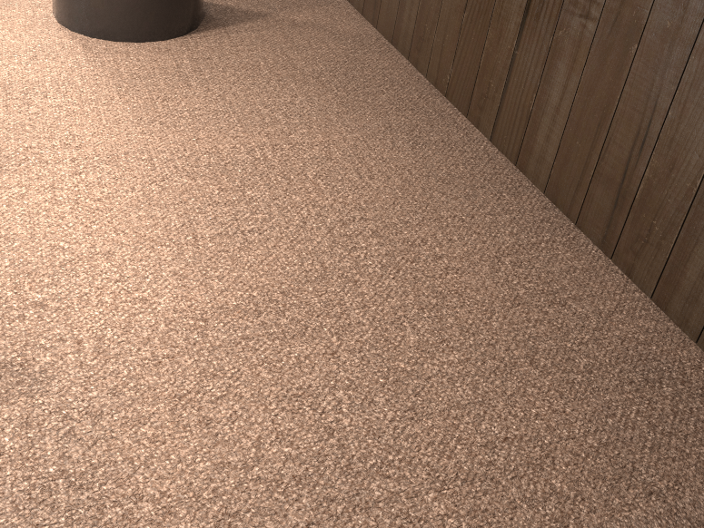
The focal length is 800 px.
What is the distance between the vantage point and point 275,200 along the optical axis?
294 centimetres

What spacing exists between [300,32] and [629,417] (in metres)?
2.75

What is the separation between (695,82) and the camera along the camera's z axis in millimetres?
2474

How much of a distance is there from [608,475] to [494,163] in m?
1.54

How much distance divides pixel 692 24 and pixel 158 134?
200cm

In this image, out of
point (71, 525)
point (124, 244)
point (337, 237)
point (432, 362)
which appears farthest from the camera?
point (337, 237)

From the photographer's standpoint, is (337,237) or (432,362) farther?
(337,237)

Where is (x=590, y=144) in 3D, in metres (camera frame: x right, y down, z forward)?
(0.88, -0.44, 2.96)

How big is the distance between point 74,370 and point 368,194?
4.36ft

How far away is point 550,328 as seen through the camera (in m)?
2.62

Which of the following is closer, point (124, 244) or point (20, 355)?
point (20, 355)

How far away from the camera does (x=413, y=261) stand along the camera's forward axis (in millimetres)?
2779

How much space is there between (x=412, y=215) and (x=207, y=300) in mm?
908

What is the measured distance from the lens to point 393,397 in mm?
2283

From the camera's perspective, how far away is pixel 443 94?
387 centimetres

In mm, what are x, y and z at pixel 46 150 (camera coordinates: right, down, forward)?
(-1172, -431, 2973)

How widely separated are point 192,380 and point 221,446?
228 millimetres

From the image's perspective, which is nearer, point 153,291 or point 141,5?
point 153,291

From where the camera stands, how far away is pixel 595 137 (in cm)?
293

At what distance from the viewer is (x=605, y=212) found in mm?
2951

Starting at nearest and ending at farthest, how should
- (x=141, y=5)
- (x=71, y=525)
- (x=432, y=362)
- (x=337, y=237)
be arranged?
(x=71, y=525) → (x=432, y=362) → (x=337, y=237) → (x=141, y=5)

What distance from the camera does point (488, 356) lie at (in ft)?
8.12

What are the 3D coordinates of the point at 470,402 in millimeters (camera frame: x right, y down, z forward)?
(324, 375, 2317)
